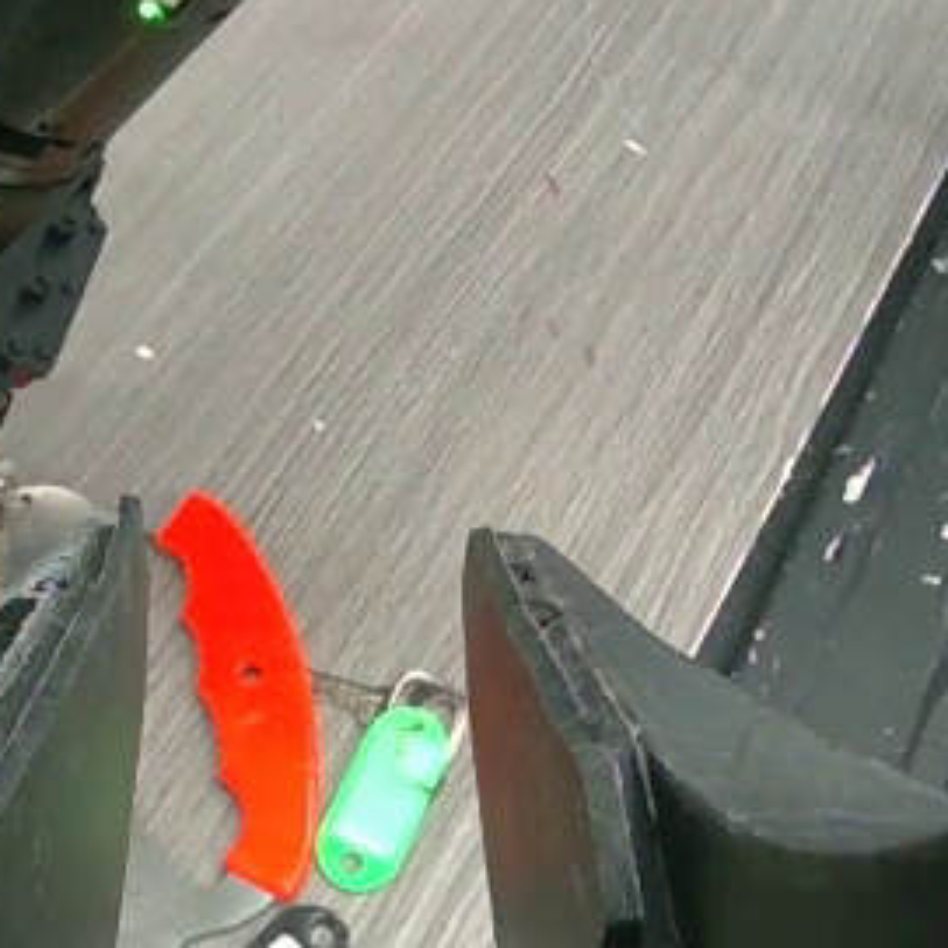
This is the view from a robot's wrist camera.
Am I right that the green key is wider than 5cm?
(a) No (b) Yes
(a)
what depth is the green key at
(a) 34.9cm (b) 67.1cm (c) 18.2cm
(a)
Please, the length of the green key?
(a) 4.9cm (b) 2.8cm (c) 8.4cm (d) 14.7cm
(a)
